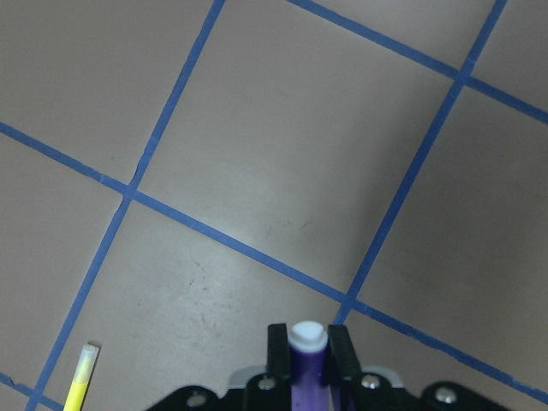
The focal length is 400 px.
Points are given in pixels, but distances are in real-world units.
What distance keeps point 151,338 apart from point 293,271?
0.530ft

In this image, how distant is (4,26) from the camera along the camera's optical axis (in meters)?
0.40

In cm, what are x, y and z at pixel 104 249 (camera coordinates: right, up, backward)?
(-17.5, -4.3, -40.4)

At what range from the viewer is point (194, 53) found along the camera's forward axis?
1.276 ft

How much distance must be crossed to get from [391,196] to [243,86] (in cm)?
17.9

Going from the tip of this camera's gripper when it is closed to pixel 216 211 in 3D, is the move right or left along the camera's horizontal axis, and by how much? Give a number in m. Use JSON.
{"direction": "left", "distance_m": 0.072}

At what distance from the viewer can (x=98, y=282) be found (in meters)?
0.41

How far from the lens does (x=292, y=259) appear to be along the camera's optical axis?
393 millimetres

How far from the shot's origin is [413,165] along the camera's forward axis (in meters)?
0.38

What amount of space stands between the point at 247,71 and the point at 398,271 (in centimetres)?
24.4

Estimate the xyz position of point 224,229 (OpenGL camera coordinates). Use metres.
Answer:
(-0.051, -0.022, -0.396)

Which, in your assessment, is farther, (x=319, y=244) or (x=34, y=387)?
(x=34, y=387)

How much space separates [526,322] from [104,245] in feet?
1.39

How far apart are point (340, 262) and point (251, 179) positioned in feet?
0.39

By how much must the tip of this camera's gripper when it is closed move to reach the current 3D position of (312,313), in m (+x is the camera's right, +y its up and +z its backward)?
(0.024, -0.048, -0.234)

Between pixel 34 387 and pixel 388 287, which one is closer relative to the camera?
pixel 388 287

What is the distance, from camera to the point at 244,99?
38.8 centimetres

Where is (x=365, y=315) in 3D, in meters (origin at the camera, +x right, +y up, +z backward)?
(0.087, -0.107, -0.391)

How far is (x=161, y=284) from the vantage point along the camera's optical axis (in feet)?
1.32

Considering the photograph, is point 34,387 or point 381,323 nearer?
point 381,323

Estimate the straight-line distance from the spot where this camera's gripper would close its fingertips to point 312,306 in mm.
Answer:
238

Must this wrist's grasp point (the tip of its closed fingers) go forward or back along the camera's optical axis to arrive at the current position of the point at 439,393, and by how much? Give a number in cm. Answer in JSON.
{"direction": "back", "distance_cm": 5.5}

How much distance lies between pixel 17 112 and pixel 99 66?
98mm

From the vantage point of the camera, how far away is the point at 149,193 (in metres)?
0.40

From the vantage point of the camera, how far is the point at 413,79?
37.8 centimetres
